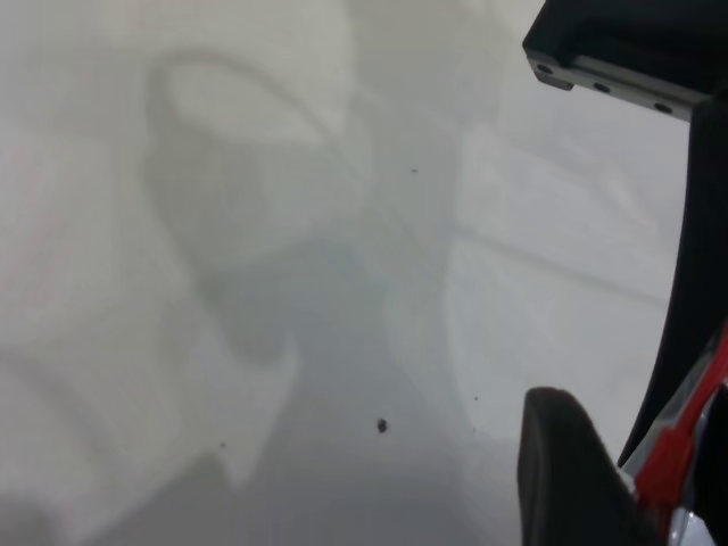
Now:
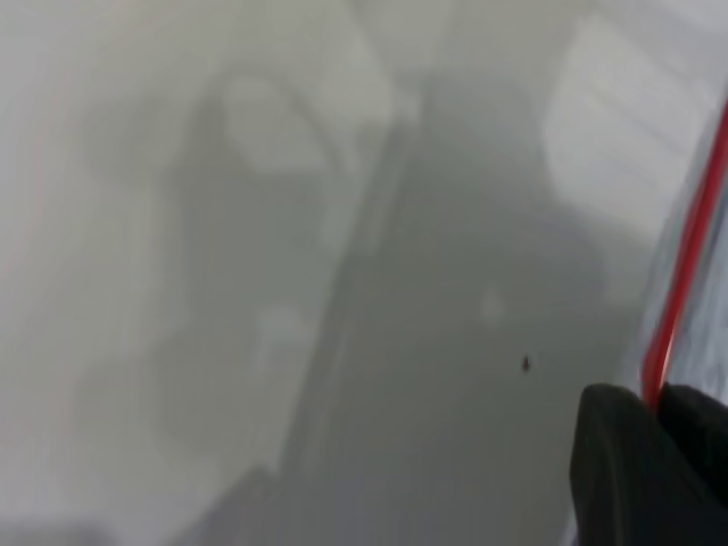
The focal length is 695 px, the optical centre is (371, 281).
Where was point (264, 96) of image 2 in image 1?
[27, 134]
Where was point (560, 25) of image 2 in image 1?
[429, 33]
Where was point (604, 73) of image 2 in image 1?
[479, 88]
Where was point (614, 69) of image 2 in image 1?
[491, 83]
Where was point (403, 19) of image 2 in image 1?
[230, 30]
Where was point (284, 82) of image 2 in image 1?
[58, 115]
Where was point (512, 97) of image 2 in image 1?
[367, 121]
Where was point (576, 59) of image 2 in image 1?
[447, 73]
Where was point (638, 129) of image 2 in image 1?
[516, 151]
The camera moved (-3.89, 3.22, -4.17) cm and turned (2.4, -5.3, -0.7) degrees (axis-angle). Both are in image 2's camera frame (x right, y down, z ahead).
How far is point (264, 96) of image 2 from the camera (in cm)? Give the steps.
Same point in image 1: (27, 134)
Lens distortion: small
Corrected for the turn = (27, 134) rotated by (-2.4, 5.3, 0.7) degrees = (108, 166)
Shift in x = 108 - 264 = -156 px
Pixels from centre = 108 - 371 = -263 px
Depth = (focal length * move right - pixels from centre * move ahead) / shift = (695 * (-3.89) - (-263) * (-4.17)) / (-156) = (-2703.55 - 1096.71) / (-156) = -3800.26 / (-156) = 24.4 cm
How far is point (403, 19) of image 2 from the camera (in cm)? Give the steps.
Same point in image 1: (230, 30)
Lens distortion: small
Corrected for the turn = (230, 30) rotated by (-2.4, 5.3, 0.7) degrees = (300, 64)
Shift in x = 300 - 403 = -103 px
Pixels from centre = 300 - 371 = -71 px
Depth = (focal length * move right - pixels from centre * move ahead) / shift = (695 * (-3.89) - (-71) * (-4.17)) / (-103) = (-2703.55 - 296.07) / (-103) = -2999.62 / (-103) = 29.1 cm
